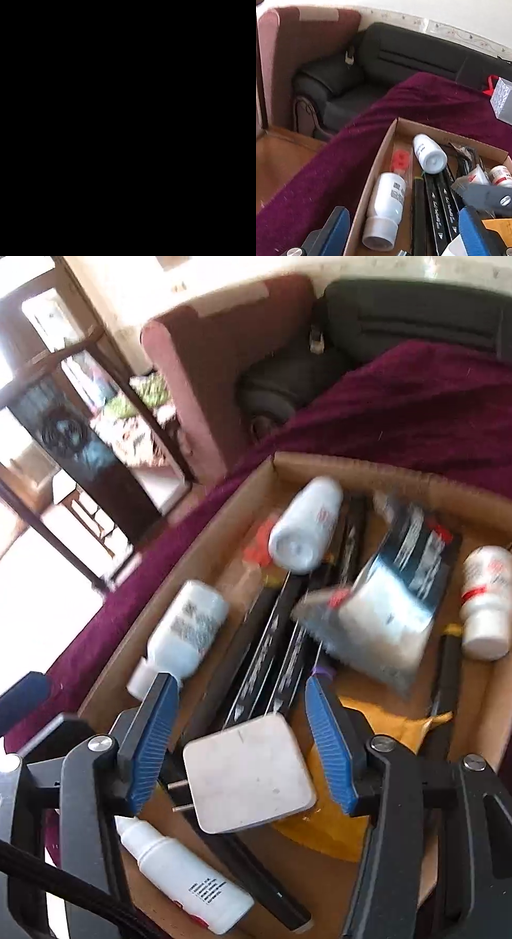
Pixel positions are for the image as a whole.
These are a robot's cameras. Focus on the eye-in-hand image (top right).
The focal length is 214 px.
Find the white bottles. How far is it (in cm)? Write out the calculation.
Pixel: (387, 199)
Opposite edges: (368, 208), (402, 215)
Apparent size = √((402 − 368)² + (215 − 208)²) = 35 px
True size ≈ 3.2 cm
Distance from the camera = focal length × true size / apparent size = 214 × 3.2 / 35 = 19.6 cm
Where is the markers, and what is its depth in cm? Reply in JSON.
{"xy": [435, 199], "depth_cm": 22.9}
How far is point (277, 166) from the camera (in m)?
0.575
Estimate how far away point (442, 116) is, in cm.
45.6
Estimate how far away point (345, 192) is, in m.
0.222
